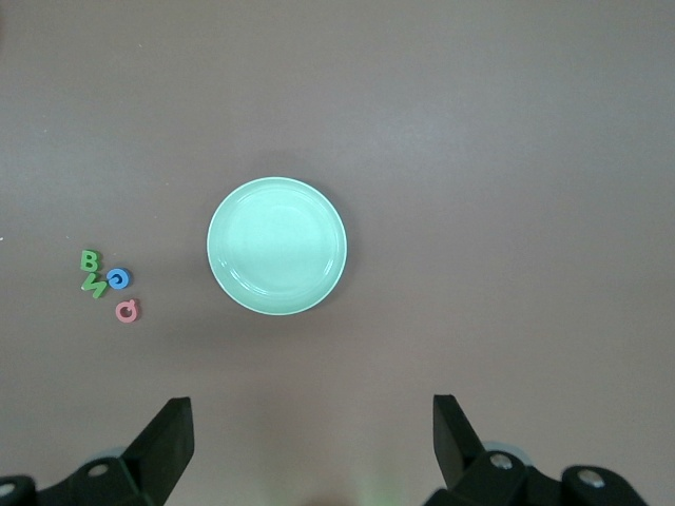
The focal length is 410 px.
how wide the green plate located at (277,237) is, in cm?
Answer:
My estimate is 19.8 cm.
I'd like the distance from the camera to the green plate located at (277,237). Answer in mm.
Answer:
Maybe 599 mm.
